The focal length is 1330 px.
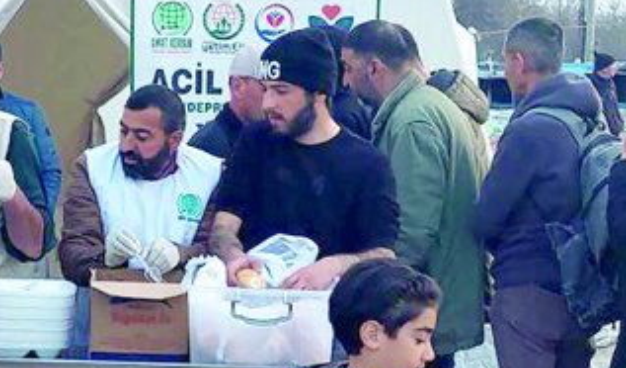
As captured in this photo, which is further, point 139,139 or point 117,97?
point 117,97

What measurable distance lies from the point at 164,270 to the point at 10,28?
561 centimetres

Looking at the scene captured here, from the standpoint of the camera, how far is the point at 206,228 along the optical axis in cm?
474

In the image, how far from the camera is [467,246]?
5.49 meters

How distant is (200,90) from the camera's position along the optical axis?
7758 mm

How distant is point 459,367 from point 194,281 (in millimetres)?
5217

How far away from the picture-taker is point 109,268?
4509 millimetres

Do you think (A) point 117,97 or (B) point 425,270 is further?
(A) point 117,97

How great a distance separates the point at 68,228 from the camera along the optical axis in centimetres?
466

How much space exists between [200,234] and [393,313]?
155 centimetres

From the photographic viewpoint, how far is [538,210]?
513 centimetres

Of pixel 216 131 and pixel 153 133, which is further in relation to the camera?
pixel 216 131

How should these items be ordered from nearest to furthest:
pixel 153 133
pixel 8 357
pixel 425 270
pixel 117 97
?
pixel 8 357 → pixel 153 133 → pixel 425 270 → pixel 117 97

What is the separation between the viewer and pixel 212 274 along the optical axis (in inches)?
163

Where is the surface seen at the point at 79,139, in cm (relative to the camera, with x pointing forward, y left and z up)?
(947, 167, 32)

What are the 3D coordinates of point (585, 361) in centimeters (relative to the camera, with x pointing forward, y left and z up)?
(532, -109, -71)

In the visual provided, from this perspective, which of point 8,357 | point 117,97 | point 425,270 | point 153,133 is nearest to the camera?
point 8,357

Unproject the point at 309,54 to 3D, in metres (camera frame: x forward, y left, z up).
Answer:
(4.57, 0.01, 0.45)

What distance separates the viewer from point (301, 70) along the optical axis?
457cm

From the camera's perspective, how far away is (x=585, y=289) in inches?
190

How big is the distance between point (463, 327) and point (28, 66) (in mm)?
5065

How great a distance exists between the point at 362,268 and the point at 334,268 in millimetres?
852

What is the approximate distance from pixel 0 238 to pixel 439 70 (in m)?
3.46
